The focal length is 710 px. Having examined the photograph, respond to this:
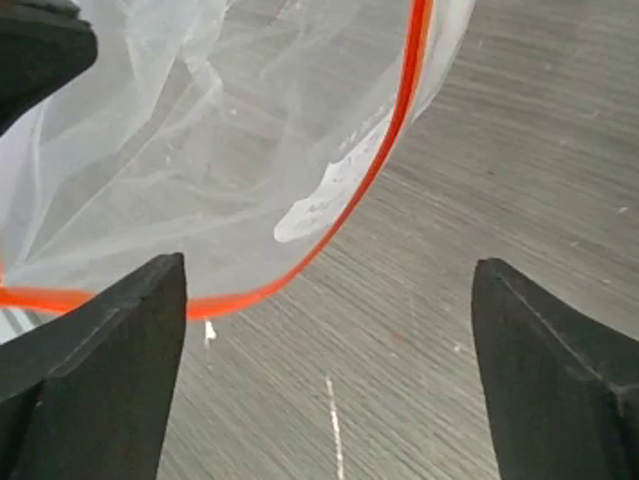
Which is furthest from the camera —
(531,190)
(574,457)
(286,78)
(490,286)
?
(286,78)

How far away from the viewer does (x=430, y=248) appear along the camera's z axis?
11.89 inches

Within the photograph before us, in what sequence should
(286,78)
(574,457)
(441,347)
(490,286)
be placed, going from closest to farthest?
(574,457), (490,286), (441,347), (286,78)

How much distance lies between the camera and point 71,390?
89 mm

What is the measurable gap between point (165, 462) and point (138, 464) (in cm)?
31.8

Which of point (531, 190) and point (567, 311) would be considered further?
point (531, 190)

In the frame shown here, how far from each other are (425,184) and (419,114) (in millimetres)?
33

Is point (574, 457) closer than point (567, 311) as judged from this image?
Yes

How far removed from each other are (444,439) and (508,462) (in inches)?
6.71

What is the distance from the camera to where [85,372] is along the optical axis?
0.094 meters

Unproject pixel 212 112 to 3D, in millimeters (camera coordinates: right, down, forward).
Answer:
(-65, -77, 426)

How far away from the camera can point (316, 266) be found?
35.0 cm

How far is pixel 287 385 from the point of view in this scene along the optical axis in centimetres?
35.5

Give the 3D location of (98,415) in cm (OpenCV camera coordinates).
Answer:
(-3.0, 2.4, 10.0)

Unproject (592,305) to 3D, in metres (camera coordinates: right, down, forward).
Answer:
(0.096, 0.023, 0.249)

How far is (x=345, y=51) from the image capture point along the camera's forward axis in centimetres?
35.2

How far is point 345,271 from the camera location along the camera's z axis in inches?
13.21

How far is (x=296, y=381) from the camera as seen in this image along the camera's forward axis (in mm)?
350

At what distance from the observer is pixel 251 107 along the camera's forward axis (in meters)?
0.401

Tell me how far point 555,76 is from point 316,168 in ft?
0.432

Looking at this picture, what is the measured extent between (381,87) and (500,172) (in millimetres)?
81

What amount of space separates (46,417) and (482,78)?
9.80 inches

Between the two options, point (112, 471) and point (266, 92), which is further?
point (266, 92)
